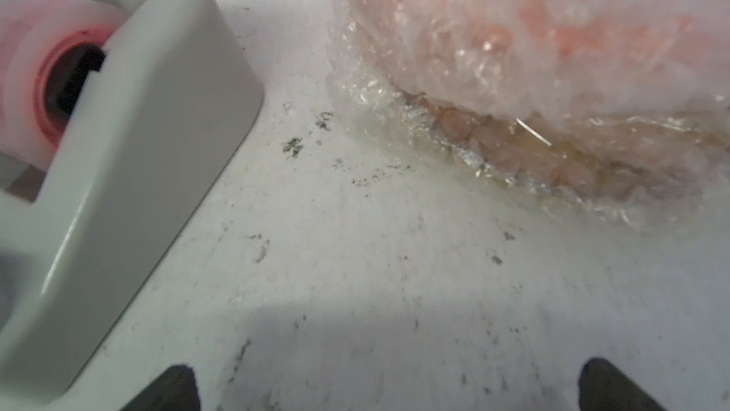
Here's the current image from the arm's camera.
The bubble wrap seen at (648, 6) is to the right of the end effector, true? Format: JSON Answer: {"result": true}
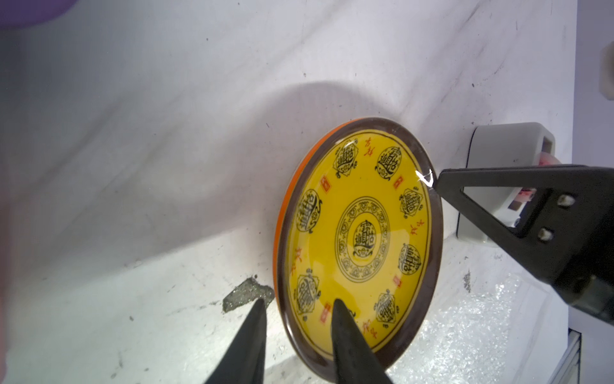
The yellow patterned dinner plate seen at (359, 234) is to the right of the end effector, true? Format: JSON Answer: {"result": true}
